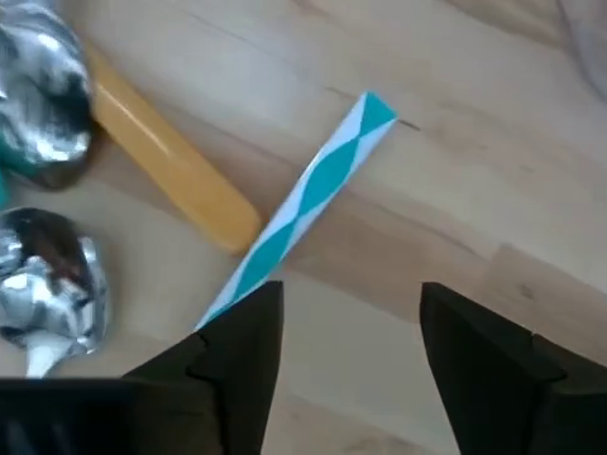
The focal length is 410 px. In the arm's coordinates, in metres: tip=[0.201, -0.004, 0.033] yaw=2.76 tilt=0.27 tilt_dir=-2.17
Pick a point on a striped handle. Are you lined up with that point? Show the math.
Striped handle: pixel (299, 216)
Going straight down, the gripper lands at: (338, 270)
Gap right in the image ≈ -0.015 m
Gap up in the image ≈ 0.020 m
Image right, in the arm's axes = (cos(yaw), sin(yaw)) = (cos(2.76), sin(2.76)) = (-0.928, 0.372)
Image up, in the arm's axes = (-sin(yaw), cos(yaw)) = (-0.372, -0.928)
Move = gap right × image right + gap up × image up = -0.015 × (-0.928, 0.372) + 0.020 × (-0.372, -0.928) = (0.006, -0.024) m
New position = tip + move = (0.201, -0.004) + (0.006, -0.024) = (0.207, -0.028) m
Distance to move = √(0.006² + (-0.024)²) = 0.025 m
Lined up (within 0.02 m)? 0.025 ≥ 0.02, so no
